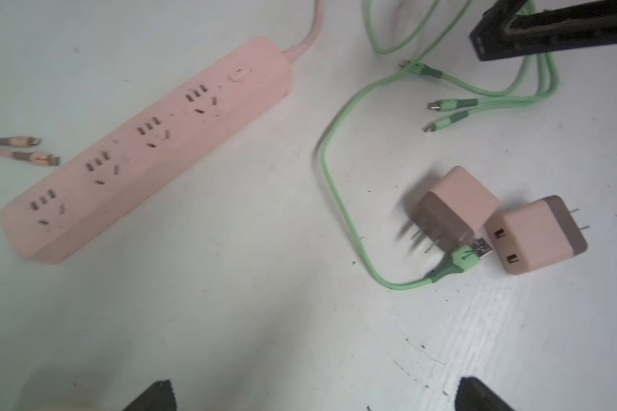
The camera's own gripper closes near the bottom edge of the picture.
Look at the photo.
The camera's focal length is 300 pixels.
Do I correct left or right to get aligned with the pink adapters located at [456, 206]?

Right, as far as I can tell.

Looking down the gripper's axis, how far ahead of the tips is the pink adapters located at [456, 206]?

Around 129 millimeters to go.

